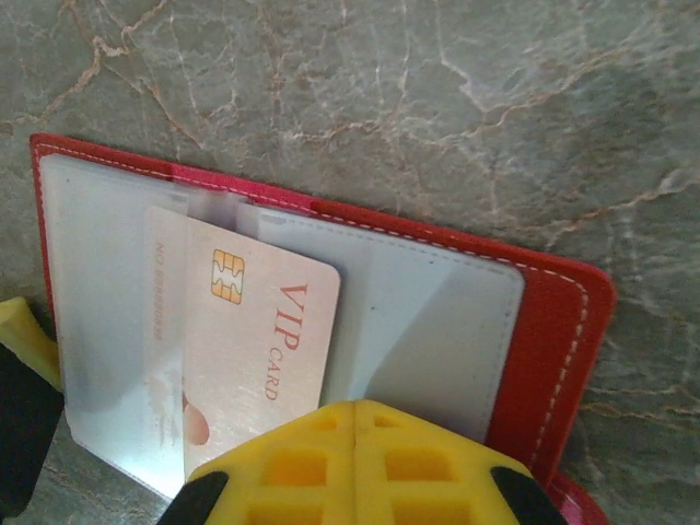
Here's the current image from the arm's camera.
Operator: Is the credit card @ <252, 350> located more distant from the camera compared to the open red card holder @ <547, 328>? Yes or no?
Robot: yes
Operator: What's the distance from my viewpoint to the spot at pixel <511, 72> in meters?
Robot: 0.071
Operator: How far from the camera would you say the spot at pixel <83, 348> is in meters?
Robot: 0.138
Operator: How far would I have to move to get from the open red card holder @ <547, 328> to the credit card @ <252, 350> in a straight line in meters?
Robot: 0.067
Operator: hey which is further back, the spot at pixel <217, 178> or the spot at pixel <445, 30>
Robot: spot at pixel <217, 178>
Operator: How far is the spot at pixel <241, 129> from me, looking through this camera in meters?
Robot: 0.099
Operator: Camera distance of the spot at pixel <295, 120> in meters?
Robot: 0.092
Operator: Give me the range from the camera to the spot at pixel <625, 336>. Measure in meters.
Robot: 0.072
